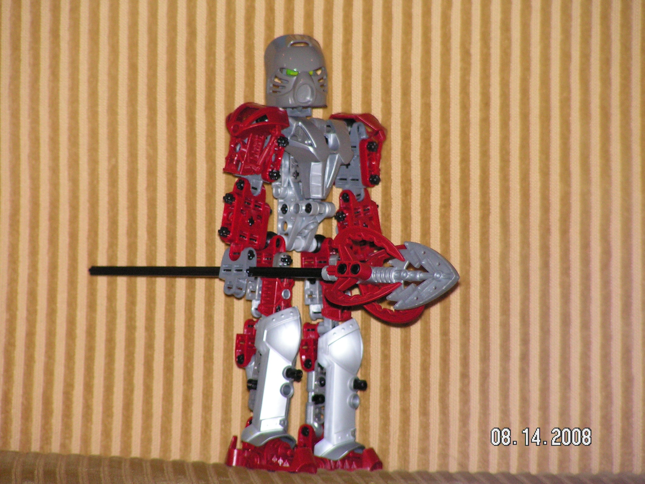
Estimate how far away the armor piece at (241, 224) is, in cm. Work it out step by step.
Edges: (245, 178), (233, 260)
Actual size ≈ 3.8 cm
Apparent size = √((245 − 233)² + (260 − 178)²) = 83 px
Focal length ≈ 4200 px
Depth = focal length × actual size ÷ apparent size = 4200 × 3.8 ÷ 83 = 192.3 cm
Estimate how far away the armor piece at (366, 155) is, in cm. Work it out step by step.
Edges: (340, 112), (377, 185)
Actual size ≈ 3.8 cm
Apparent size = √((377 − 340)² + (185 − 112)²) = 82 px
Depth = focal length × actual size ÷ apparent size = 4200 × 3.8 ÷ 82 = 194.6 cm
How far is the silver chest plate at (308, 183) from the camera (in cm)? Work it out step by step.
Edges: (322, 118), (294, 250)
Actual size ≈ 6.3 cm
Apparent size = √((322 − 294)² + (250 − 118)²) = 135 px
Depth = focal length × actual size ÷ apparent size = 4200 × 6.3 ÷ 135 = 196.0 cm
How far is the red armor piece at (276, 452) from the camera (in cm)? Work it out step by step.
Edges: (227, 452), (315, 458)
Actual size ≈ 4.1 cm
Apparent size = √((315 − 227)² + (458 − 452)²) = 88 px
Depth = focal length × actual size ÷ apparent size = 4200 × 4.1 ÷ 88 = 195.7 cm
